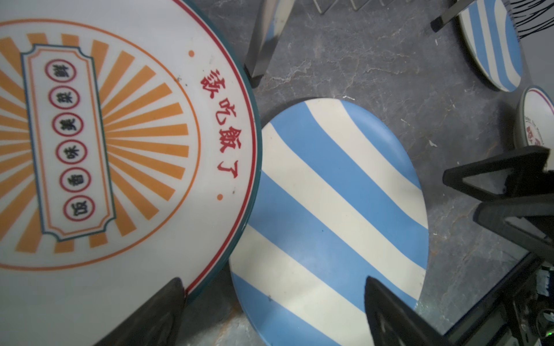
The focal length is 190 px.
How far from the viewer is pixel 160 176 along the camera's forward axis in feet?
0.382

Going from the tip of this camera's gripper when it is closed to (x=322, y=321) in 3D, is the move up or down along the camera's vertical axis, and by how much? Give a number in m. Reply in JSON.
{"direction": "down", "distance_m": 0.055}

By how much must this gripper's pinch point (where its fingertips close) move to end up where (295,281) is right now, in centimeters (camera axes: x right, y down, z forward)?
(1.6, 2.4, 5.2)

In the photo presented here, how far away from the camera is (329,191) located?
0.550 feet

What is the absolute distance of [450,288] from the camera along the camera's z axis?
0.716ft

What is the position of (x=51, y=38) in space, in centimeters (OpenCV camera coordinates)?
(-12.4, -7.1, 10.7)

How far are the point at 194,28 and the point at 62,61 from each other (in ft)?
0.240

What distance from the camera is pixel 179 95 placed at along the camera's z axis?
123 millimetres

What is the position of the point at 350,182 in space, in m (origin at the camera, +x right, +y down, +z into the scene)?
(0.069, 0.006, 0.177)

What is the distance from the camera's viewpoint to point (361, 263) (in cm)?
17.2

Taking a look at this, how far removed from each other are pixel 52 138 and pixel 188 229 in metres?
0.081

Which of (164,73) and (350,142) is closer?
(164,73)

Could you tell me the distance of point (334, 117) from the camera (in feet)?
0.570

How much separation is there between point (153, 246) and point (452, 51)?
43.6 cm

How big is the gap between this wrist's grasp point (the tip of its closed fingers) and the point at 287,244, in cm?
5.5

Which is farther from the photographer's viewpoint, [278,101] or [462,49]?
[462,49]

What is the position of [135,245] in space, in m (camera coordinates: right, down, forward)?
(-0.078, 0.036, 0.107)

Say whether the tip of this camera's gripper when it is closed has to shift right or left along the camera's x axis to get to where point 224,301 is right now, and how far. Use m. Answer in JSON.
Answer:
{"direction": "left", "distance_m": 0.032}

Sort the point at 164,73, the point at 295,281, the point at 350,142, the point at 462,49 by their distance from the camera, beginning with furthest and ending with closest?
the point at 462,49 → the point at 350,142 → the point at 295,281 → the point at 164,73

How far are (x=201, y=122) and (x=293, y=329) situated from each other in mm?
149

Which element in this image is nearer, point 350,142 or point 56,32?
point 56,32

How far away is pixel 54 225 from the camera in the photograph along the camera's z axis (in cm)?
9.6

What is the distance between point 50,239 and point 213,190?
0.258 ft

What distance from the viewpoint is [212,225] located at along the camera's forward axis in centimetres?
11.7

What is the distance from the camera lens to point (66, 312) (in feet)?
0.303

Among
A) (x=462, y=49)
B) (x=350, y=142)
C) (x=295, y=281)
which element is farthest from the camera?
(x=462, y=49)

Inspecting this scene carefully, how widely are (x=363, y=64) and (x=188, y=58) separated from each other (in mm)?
179
